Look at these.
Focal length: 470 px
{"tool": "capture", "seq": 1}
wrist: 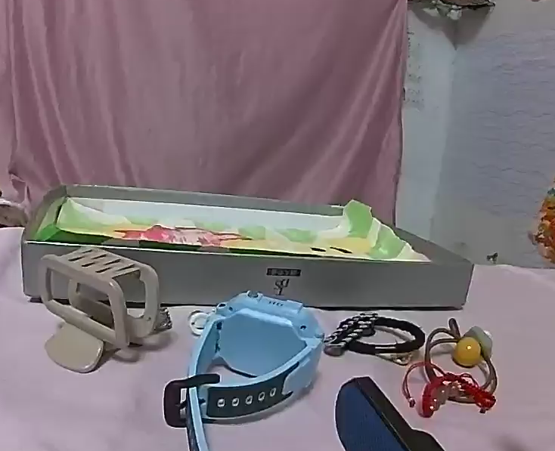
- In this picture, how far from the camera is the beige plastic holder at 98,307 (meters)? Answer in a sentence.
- The estimated depth of the beige plastic holder at 98,307 from the camera is 0.21 m.
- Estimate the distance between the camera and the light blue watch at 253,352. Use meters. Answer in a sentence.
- Along the camera's viewing axis, the light blue watch at 253,352 is 0.22 m out.
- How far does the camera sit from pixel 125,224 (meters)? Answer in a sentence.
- Seen from the camera, pixel 125,224 lies at a depth of 0.45 m.
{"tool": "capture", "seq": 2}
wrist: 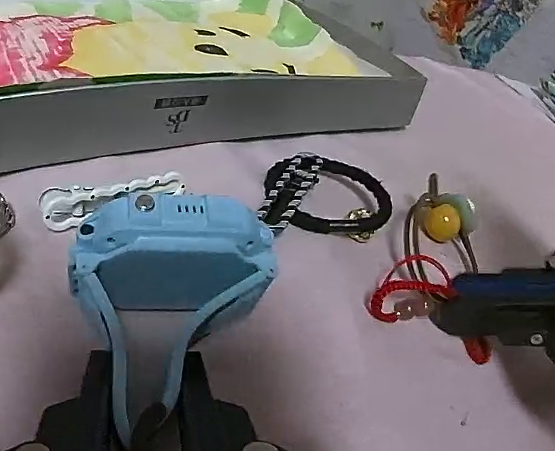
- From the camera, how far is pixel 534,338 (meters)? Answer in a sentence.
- The depth of pixel 534,338 is 0.15 m.
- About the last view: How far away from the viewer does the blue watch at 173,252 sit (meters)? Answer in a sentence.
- The distance between the camera and the blue watch at 173,252 comes out to 0.12 m.
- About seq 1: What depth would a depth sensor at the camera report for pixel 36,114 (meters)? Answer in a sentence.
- From the lens, pixel 36,114 is about 1.26 m away.
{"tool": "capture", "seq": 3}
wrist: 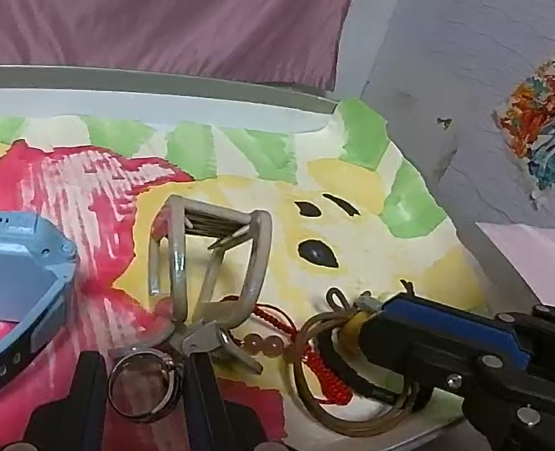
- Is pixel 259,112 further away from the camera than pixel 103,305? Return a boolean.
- true
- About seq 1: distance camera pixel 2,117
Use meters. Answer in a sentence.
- Seen from the camera, pixel 2,117 lies at a depth of 1.24 m.
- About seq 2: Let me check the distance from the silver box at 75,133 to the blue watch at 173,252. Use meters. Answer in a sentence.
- The Euclidean distance from the silver box at 75,133 to the blue watch at 173,252 measures 0.08 m.
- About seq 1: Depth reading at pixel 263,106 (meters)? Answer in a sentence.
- Looking through the camera, pixel 263,106 is about 1.42 m away.
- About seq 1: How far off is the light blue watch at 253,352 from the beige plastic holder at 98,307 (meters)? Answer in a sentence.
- The real-world distance between the beige plastic holder at 98,307 and the light blue watch at 253,352 is approximately 0.08 m.
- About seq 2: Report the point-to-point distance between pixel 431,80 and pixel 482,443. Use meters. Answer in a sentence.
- From pixel 431,80 to pixel 482,443 it is 0.36 m.
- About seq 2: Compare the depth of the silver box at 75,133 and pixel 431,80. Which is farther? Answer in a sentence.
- Of the silver box at 75,133 and pixel 431,80, the one farther from the camera is pixel 431,80.
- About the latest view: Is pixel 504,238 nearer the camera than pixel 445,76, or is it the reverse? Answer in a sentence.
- Between pixel 504,238 and pixel 445,76, the one closer to the camera is pixel 504,238.
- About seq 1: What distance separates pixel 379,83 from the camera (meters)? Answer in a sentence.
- Looking through the camera, pixel 379,83 is about 1.52 m away.
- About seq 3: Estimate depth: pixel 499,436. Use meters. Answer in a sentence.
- The estimated depth of pixel 499,436 from the camera is 0.10 m.
